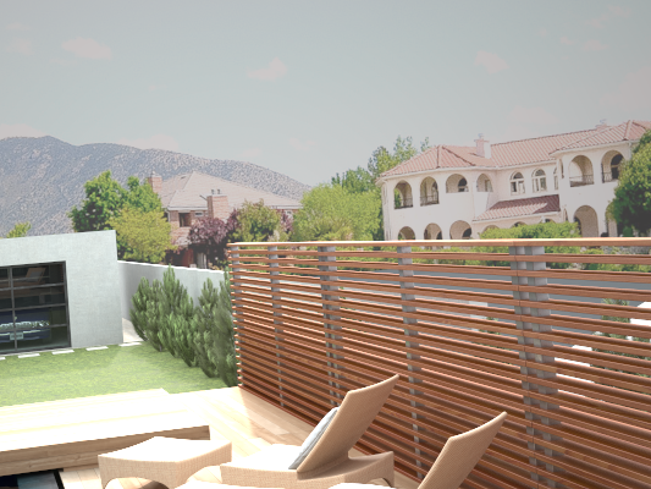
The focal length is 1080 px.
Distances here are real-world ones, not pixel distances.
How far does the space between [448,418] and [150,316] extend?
17027 mm

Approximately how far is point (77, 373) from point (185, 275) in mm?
3637

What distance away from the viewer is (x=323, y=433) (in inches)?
290

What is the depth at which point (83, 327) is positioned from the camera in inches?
1030

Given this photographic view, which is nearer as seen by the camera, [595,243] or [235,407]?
[595,243]

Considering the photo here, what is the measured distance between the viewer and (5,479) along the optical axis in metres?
9.05

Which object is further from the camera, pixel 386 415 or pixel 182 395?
pixel 182 395

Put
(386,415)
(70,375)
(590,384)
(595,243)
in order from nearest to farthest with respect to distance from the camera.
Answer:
(595,243)
(590,384)
(386,415)
(70,375)

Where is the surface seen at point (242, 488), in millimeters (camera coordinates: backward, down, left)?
(-7041, 1554, 539)

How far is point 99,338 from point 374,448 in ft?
60.4

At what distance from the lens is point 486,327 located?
266 inches

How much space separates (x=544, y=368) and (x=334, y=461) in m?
2.18

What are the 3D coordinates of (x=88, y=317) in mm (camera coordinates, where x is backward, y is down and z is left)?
(-26200, 1784, 5786)

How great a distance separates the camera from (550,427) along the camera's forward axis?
6180 mm

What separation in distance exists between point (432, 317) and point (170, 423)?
3.26 m

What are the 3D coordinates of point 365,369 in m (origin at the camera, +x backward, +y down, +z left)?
(-8.90, 1.01, -0.32)

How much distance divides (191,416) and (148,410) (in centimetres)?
70

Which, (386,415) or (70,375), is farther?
(70,375)

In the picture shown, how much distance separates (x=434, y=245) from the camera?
7.38 m

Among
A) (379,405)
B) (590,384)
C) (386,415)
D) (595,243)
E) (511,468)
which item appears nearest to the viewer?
(595,243)

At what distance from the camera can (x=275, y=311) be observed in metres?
11.4

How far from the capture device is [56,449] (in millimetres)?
9142

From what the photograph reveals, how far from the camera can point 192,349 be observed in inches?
802
